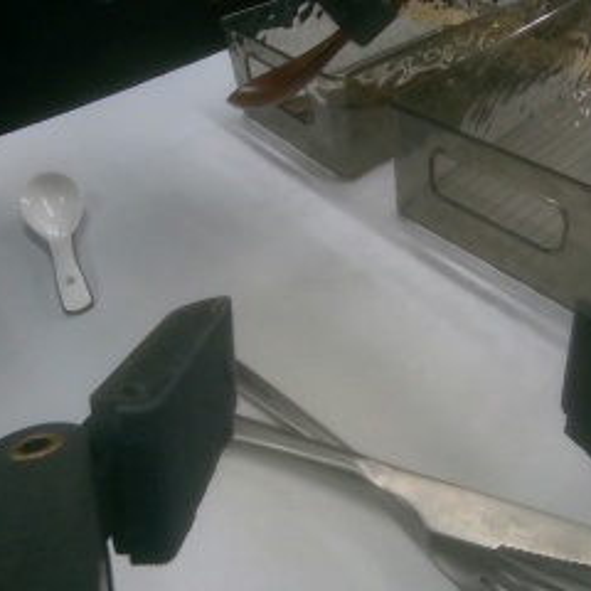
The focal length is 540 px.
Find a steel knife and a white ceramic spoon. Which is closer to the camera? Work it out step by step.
Steel knife: pixel (493, 518), depth ≈ 19.5 cm
White ceramic spoon: pixel (55, 227), depth ≈ 36.6 cm
Depths: 19.5 < 36.6
Answer: steel knife
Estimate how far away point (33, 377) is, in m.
0.284
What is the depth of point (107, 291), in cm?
32.3
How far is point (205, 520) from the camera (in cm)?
22.2
